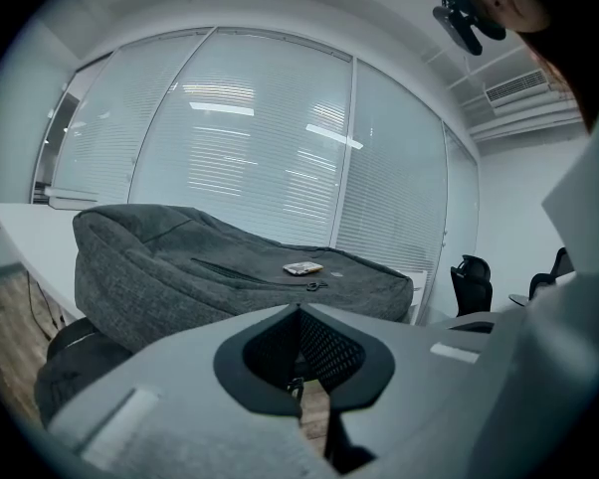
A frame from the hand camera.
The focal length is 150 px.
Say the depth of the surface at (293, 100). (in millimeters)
641 mm
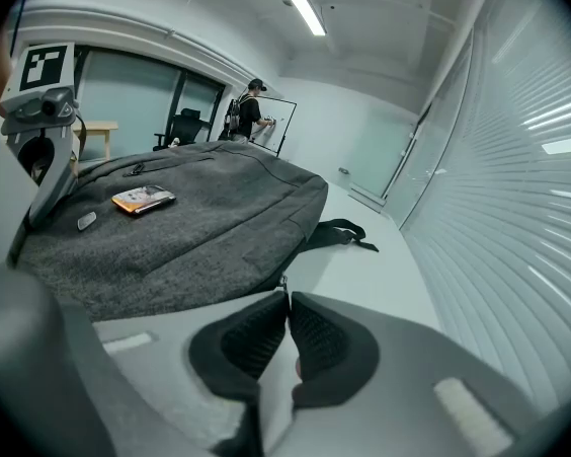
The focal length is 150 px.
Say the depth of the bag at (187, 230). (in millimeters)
130 mm
